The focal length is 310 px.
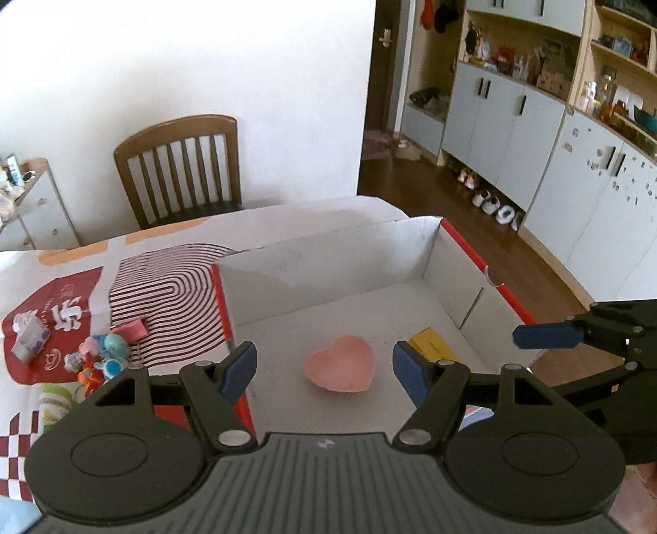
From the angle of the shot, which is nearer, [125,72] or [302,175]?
[125,72]

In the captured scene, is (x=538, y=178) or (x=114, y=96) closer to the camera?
(x=114, y=96)

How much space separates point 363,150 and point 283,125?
1.585 meters

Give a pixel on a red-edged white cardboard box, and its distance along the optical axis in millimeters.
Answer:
(431, 254), 394 millimeters

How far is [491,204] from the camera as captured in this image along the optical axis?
1885 mm

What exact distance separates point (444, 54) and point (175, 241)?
9.463 ft

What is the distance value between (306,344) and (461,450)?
0.301 metres

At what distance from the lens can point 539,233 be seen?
1.602 metres

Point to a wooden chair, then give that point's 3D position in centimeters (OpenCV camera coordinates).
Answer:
(180, 163), at (-52.8, -40.0, 97.8)

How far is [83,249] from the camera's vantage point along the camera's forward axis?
0.438m

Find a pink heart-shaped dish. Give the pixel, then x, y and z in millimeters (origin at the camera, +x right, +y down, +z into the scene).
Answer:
(341, 363), at (16, 93, 307)

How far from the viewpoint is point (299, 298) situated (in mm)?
362

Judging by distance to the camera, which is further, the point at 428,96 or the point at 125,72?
the point at 428,96

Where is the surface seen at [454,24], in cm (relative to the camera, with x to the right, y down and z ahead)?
(113.1, -218.5, 184.3)

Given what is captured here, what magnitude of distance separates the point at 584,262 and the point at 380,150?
1.857 m

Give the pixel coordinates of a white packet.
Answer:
(29,339)

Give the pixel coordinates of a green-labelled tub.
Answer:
(56, 405)

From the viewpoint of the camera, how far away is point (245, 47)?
0.783 metres

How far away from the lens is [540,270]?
1.556 metres

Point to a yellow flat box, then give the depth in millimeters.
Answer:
(433, 343), 316 millimeters

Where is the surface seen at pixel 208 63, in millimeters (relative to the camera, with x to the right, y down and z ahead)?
(-381, -686, 775)

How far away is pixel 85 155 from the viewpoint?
0.788 meters

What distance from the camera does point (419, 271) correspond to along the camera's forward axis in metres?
0.415
